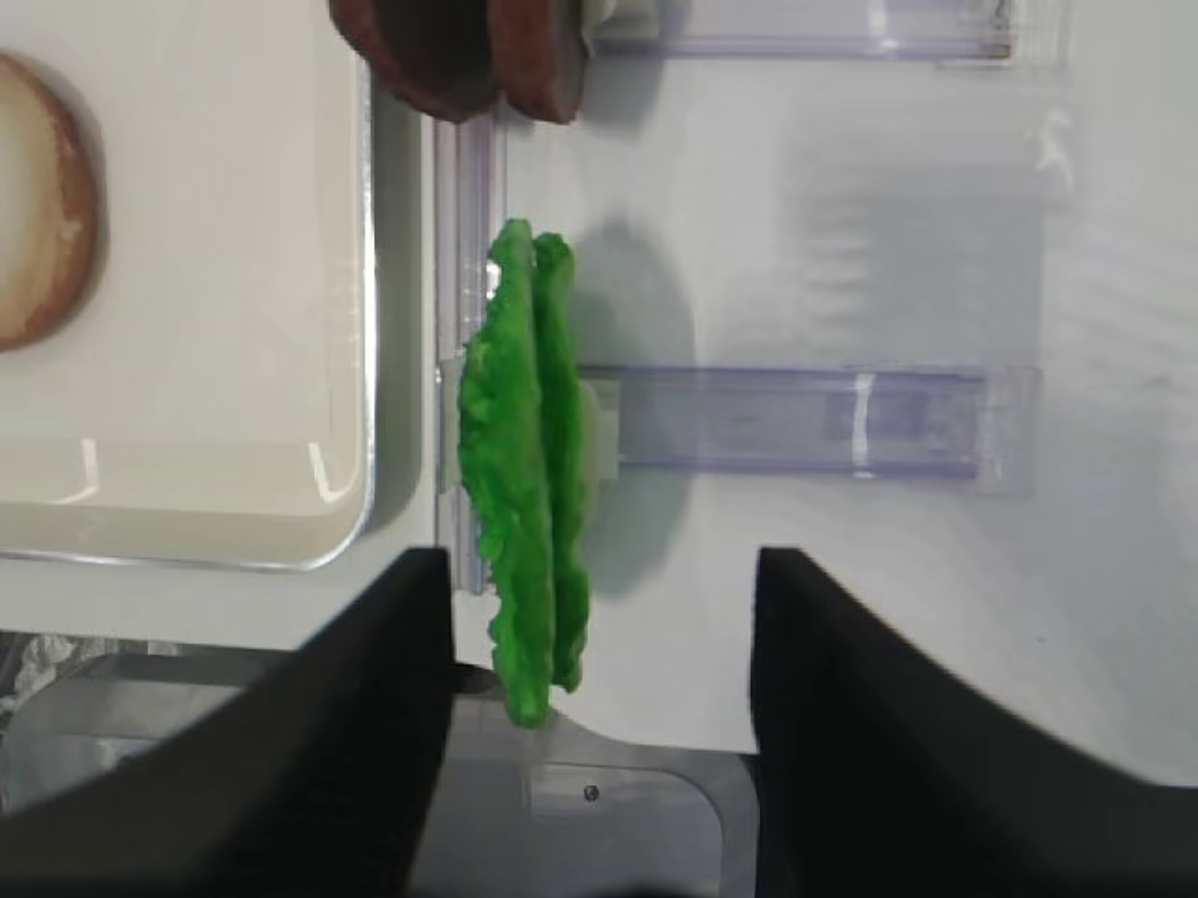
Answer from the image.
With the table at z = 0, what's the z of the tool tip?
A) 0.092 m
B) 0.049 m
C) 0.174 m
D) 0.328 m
C
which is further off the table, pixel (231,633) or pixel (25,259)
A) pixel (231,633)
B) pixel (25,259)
B
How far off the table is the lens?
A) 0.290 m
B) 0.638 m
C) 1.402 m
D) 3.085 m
A
